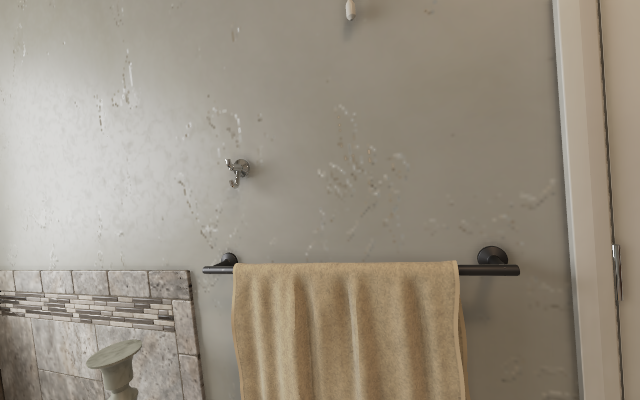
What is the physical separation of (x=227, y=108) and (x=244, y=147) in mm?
105

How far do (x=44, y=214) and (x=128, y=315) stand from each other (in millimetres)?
482

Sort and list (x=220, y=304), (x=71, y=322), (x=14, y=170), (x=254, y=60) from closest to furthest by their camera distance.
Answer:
(x=254, y=60) → (x=220, y=304) → (x=71, y=322) → (x=14, y=170)

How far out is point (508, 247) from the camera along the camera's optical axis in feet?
1.571

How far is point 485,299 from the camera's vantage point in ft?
1.629

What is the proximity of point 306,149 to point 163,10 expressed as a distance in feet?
1.761

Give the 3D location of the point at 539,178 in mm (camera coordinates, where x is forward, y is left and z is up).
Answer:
(457, -374, 37)

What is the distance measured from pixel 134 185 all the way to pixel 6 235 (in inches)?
27.20

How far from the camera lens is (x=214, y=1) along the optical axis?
63.8 centimetres

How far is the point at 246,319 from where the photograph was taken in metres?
0.576

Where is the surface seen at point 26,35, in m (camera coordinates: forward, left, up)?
(0.873, 0.954, 0.535)

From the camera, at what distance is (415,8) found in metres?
0.500

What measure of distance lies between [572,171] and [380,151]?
308 millimetres

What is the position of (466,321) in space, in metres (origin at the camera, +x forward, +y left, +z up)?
(0.510, -0.278, -0.231)

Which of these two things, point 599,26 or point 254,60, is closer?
point 599,26

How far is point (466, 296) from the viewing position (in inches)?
19.94

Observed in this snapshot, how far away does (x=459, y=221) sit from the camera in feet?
1.645

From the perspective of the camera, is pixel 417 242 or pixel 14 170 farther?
pixel 14 170

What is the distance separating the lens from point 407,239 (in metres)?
0.534

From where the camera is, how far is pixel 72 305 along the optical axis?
87.6cm

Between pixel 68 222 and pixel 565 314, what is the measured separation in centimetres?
130.7

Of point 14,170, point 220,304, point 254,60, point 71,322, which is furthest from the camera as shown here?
point 14,170

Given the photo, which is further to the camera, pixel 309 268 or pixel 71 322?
pixel 71 322
